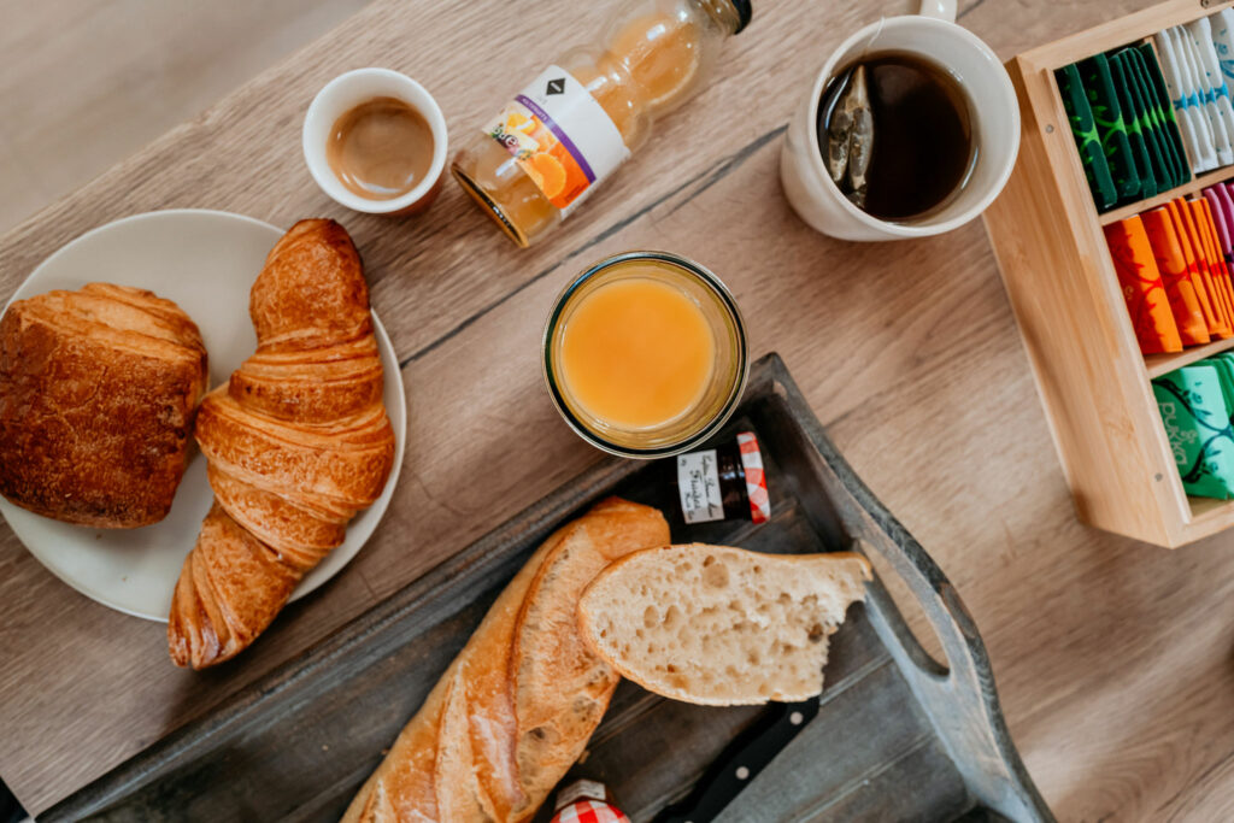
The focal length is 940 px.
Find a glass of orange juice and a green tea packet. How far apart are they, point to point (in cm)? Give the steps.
Glass of orange juice: pixel (645, 353), depth: about 34.9 cm
Green tea packet: pixel (1086, 137), depth: about 34.7 cm
Difference in the image plane: about 18.1 cm
Depth difference = 34.9 - 34.7 = 0.2 cm
Total distance = sqrt(difference in the image plane^2 + depth difference^2) = sqrt(18.1^2 + 0.2^2) = 18.1 cm
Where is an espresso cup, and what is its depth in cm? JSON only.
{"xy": [347, 101], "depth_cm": 35.9}
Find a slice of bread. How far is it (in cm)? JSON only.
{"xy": [720, 619], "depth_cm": 36.7}
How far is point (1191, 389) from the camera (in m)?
0.36
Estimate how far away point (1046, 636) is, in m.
0.41
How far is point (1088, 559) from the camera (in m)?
0.41
